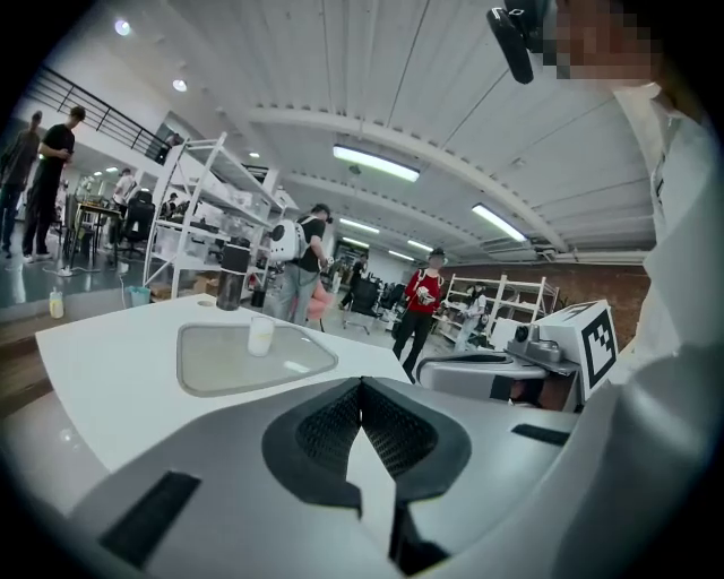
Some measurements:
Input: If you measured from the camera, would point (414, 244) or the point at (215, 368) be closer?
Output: point at (215, 368)
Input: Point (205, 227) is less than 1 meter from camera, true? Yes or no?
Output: no
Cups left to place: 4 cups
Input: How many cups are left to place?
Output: 4 cups
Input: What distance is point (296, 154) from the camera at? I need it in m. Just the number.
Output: 2.63
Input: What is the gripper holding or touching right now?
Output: Nothing that can be seen.
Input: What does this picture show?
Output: A fisheye view over a gripper's jaws shows a white table with a grey tray-like area and a whitish cup on it, in a large workshop with several people, shelves and ceiling lights.
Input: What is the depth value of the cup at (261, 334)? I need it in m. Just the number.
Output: 0.33
